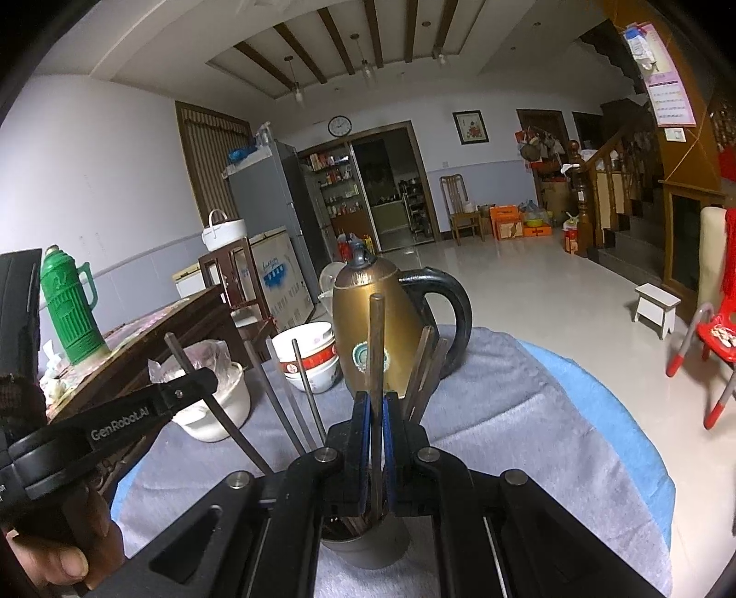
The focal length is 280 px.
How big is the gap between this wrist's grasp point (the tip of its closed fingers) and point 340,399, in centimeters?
35.9

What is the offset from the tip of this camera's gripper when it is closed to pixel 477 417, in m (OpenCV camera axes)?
(0.143, 0.091, 0.224)

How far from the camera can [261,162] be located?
91.58 inches

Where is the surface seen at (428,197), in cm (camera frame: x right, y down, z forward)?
(87.8, -199.6, 406.5)

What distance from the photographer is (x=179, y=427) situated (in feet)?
1.60

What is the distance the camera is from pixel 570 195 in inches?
126.46

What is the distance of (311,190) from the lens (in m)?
3.29

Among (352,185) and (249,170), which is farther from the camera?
(352,185)

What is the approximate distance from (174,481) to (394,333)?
455 millimetres

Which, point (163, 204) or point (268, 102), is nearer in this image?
point (163, 204)

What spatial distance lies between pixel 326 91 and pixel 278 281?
313.2 cm

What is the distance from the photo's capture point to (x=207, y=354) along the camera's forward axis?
0.43m

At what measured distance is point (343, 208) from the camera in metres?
4.31

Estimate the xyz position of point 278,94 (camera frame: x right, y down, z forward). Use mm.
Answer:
(-1254, -3048, 2679)

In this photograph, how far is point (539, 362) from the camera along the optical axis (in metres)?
0.41

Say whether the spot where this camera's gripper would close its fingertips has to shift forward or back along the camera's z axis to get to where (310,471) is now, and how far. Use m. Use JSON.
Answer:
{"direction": "back", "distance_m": 0.057}

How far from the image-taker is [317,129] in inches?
143.08

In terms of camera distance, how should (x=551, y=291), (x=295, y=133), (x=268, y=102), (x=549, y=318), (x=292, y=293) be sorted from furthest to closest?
(x=295, y=133), (x=268, y=102), (x=292, y=293), (x=551, y=291), (x=549, y=318)

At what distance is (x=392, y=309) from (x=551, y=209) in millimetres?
4622

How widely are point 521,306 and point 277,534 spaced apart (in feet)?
6.78

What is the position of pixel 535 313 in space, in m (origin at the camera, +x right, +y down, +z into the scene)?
(1.089, -0.073, 1.673)

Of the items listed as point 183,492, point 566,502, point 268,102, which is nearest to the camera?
point 566,502

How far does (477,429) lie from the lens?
33.4cm

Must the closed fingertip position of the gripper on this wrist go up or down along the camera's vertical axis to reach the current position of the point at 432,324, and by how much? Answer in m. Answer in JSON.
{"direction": "up", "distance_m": 0.037}

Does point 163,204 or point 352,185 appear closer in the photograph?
point 163,204

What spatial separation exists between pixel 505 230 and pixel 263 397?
3.92m

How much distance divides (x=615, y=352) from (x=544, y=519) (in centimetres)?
160.9
